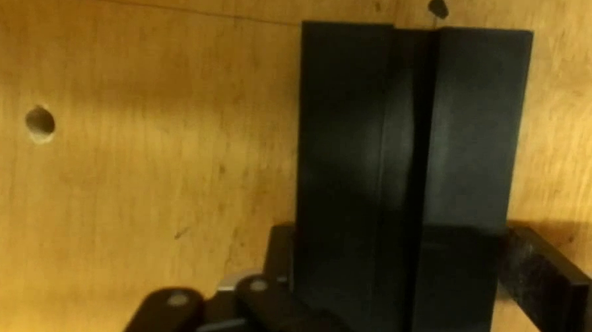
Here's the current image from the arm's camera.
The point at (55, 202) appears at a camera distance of 16.5 cm.
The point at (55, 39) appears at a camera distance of 15.3 cm.
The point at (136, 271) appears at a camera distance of 16.9 cm.
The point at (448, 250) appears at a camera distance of 14.6 cm.
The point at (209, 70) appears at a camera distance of 15.3 cm.
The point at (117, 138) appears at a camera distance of 15.9 cm.
